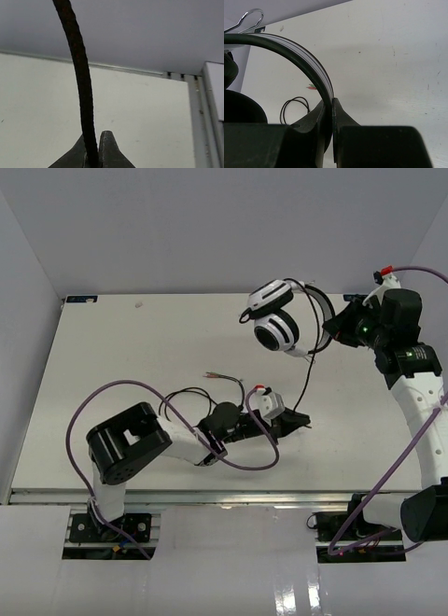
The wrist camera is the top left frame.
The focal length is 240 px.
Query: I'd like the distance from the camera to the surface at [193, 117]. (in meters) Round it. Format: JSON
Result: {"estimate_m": 0.43}
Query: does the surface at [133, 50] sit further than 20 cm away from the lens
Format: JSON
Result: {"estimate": true}
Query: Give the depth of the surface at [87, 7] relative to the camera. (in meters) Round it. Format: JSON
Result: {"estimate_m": 0.52}
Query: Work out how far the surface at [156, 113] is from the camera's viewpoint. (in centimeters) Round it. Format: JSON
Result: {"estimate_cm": 42}
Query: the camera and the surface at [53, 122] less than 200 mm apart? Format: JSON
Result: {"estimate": false}
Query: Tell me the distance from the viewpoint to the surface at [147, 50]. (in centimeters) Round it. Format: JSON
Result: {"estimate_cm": 55}
